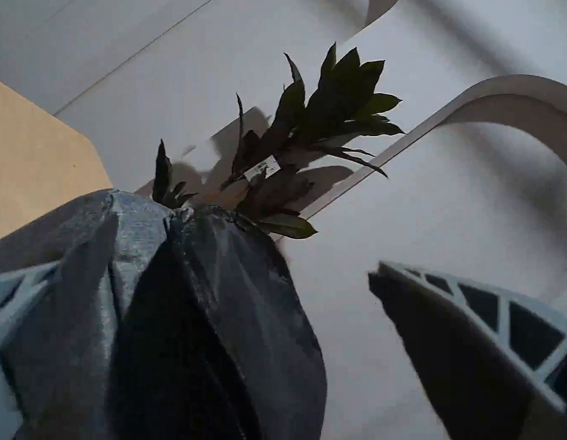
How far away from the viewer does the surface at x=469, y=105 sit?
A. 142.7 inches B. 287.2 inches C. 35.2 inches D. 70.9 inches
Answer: D
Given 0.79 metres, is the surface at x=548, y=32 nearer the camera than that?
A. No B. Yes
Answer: A
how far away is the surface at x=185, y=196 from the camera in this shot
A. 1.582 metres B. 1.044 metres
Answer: A
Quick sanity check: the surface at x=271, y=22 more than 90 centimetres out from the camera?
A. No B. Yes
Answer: B
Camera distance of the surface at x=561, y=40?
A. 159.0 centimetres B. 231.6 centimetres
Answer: A
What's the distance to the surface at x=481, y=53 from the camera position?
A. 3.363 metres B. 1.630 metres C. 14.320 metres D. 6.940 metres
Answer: B
